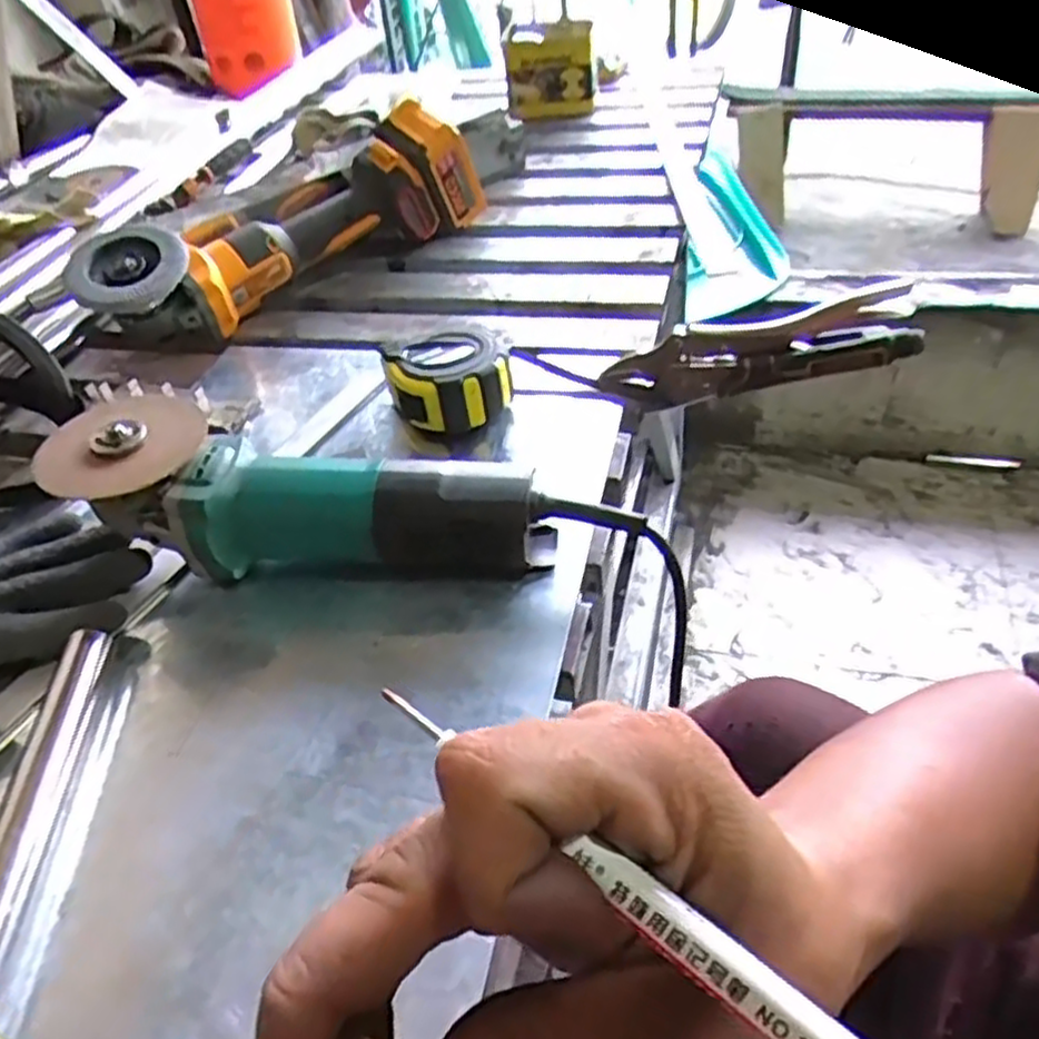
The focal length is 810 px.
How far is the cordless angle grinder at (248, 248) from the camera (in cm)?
73.0
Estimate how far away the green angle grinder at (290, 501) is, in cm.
46.7
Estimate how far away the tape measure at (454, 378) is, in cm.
56.9
